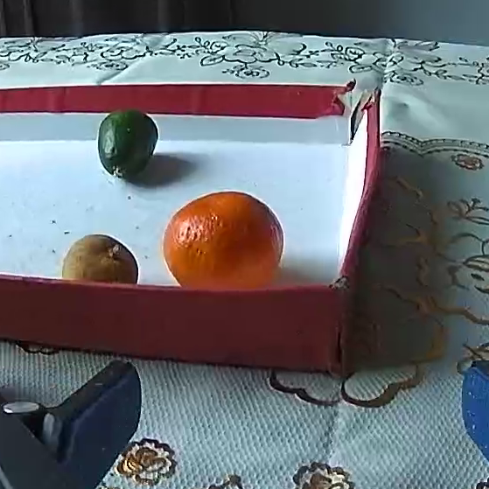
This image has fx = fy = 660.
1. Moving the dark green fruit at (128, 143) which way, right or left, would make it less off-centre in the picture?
right
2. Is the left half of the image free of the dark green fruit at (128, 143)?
no
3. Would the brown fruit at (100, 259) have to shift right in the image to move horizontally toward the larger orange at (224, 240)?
yes
